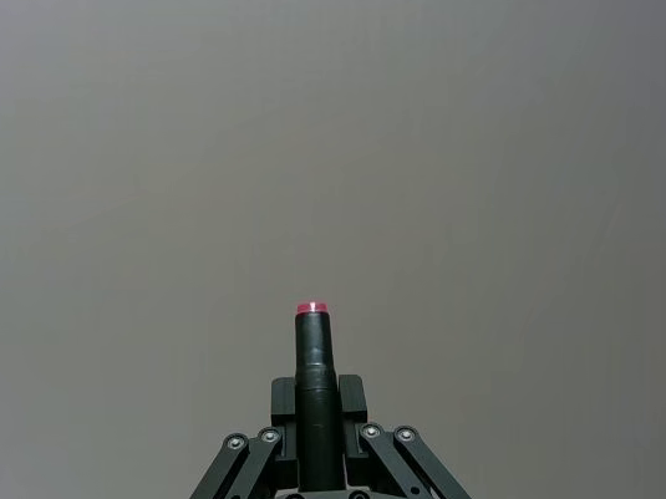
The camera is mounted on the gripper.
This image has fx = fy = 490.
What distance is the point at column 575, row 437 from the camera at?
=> 27 centimeters
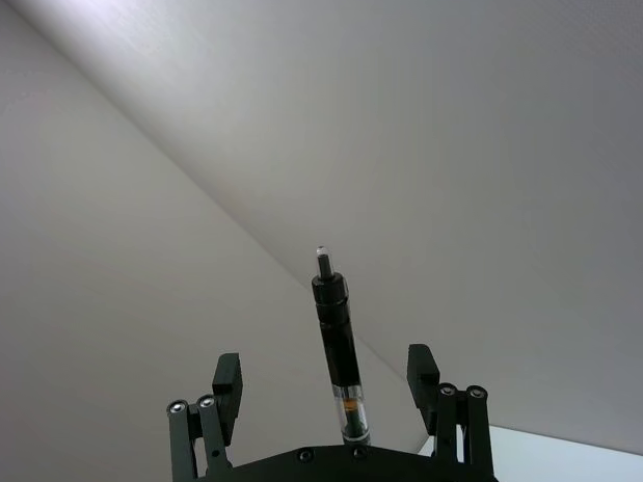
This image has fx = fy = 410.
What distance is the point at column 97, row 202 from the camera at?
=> 85 centimeters
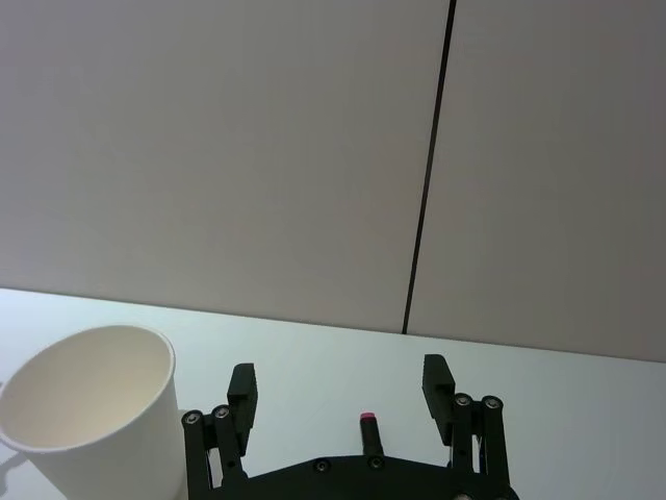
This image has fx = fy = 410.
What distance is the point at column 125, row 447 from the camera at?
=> 22 centimeters
